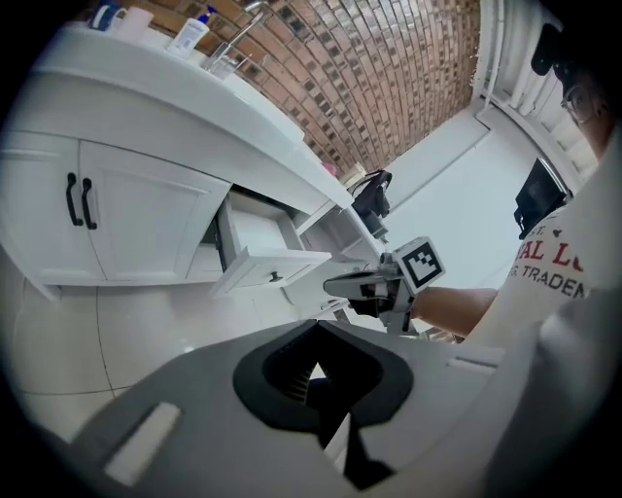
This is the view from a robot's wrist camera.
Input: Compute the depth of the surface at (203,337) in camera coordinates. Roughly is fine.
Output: The surface at (203,337) sits about 51 cm away.
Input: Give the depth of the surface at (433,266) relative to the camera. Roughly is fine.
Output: About 18 cm from the camera.
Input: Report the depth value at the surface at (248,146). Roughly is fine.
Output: The surface at (248,146) sits about 24 cm away.
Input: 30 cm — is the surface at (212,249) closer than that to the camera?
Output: Nope.
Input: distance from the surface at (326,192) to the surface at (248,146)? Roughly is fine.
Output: My estimate is 27 cm.
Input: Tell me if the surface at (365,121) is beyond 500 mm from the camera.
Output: Yep.
